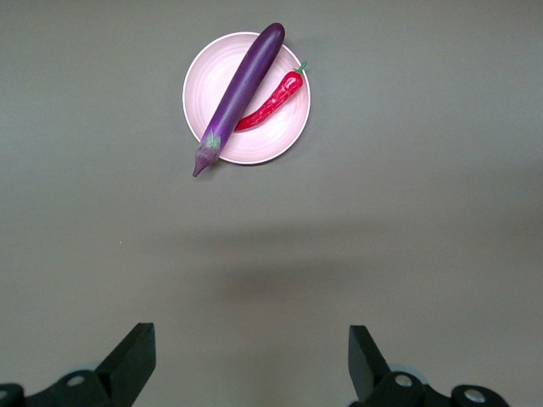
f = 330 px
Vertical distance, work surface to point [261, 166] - 0 centimeters
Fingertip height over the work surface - 40 centimeters
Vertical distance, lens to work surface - 55 centimeters
